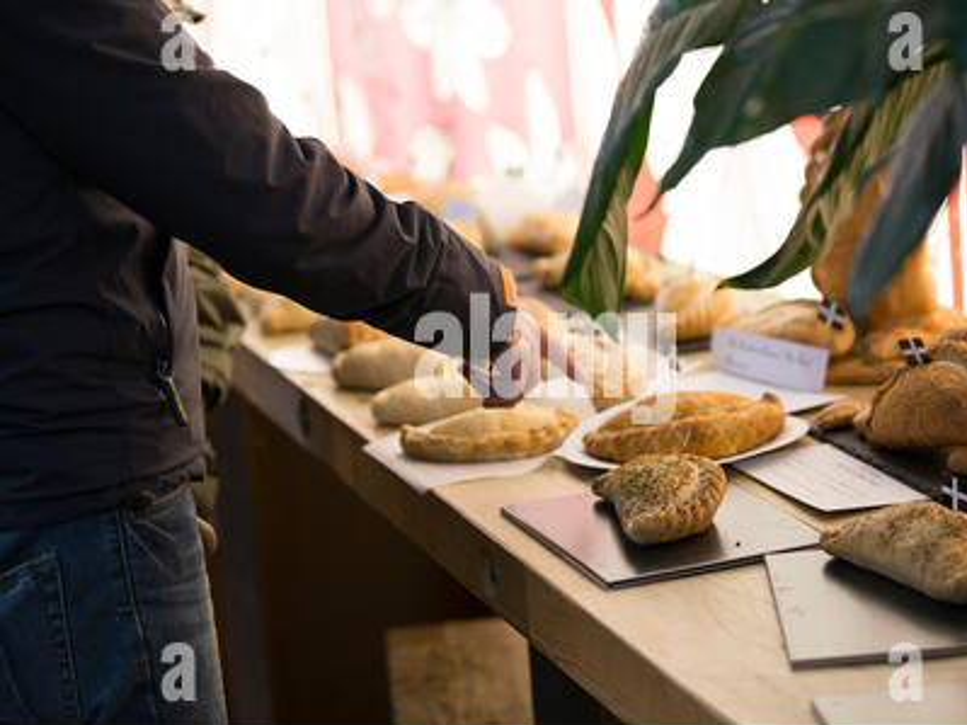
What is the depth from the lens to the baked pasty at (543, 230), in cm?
257.2
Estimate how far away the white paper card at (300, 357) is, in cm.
203.2
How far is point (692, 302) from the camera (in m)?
1.947
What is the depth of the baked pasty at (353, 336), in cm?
197.2
